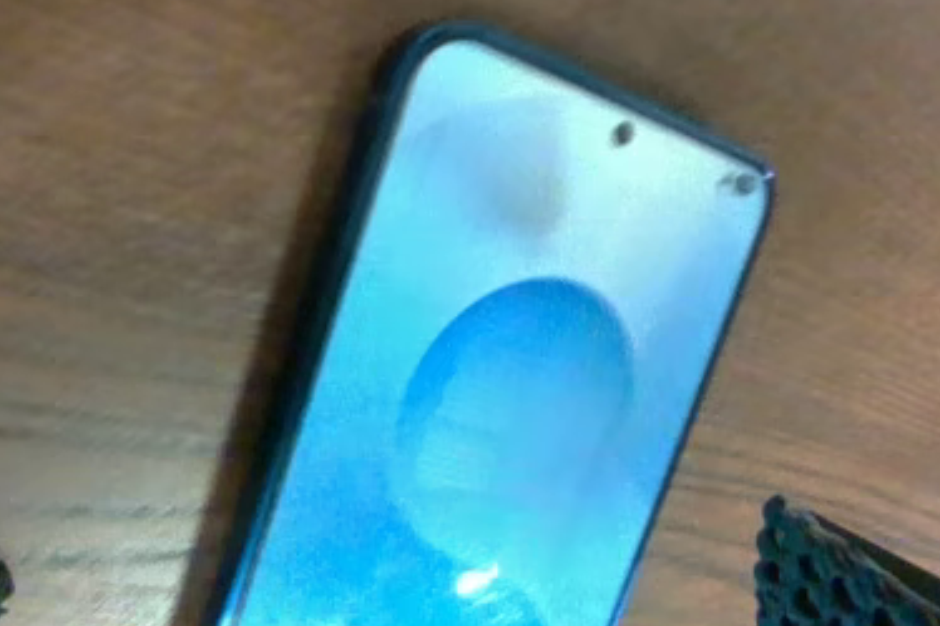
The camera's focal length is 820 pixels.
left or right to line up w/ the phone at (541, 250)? right
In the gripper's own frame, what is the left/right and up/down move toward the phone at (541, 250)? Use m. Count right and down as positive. [0.023, -0.026]
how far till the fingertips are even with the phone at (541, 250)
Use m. 0.030
